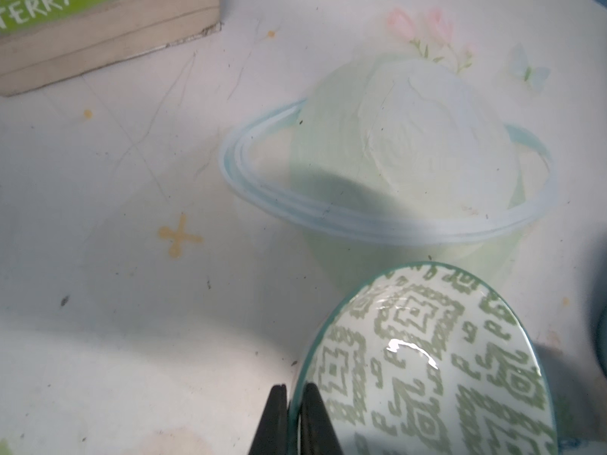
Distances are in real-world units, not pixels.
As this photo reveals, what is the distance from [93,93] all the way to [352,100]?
16.2 cm

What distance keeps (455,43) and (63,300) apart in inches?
12.75

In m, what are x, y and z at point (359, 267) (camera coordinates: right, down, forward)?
(0.037, 0.026, 0.169)

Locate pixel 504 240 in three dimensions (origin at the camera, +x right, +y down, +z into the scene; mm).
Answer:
(155, 11, 203)

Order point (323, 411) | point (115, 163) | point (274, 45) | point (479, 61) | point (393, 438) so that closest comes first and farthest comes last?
point (323, 411), point (393, 438), point (115, 163), point (274, 45), point (479, 61)

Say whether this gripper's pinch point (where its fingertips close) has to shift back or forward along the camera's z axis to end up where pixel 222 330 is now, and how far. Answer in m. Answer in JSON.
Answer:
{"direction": "forward", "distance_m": 0.050}

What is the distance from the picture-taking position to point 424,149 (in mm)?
200

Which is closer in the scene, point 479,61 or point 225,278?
point 225,278

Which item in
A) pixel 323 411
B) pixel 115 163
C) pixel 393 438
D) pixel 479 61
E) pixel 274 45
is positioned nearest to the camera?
pixel 323 411

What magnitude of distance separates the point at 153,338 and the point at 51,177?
3.82 inches

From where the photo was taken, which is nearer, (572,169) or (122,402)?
(122,402)

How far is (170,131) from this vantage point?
0.153 m

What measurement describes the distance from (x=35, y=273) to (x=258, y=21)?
19.4 centimetres

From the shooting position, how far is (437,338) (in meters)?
0.137

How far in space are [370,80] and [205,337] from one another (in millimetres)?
200

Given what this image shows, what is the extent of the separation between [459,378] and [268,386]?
10.3 cm

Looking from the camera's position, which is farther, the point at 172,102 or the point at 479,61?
the point at 479,61

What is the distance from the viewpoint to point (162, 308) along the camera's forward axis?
13.6 cm

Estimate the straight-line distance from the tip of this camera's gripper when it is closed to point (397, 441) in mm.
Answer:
72

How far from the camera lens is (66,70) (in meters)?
0.135

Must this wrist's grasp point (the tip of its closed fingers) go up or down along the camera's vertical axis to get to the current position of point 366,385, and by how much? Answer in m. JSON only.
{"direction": "down", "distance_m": 0.020}

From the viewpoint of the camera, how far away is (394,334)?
0.138 meters

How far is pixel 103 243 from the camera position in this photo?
134 millimetres

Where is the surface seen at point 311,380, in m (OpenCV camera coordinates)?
(0.003, 0.060, 0.103)

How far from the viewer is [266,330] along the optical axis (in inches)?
5.82

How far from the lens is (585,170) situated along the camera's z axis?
24.3 centimetres

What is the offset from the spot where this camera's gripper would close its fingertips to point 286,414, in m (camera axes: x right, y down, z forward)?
(-0.002, -0.003, -0.018)
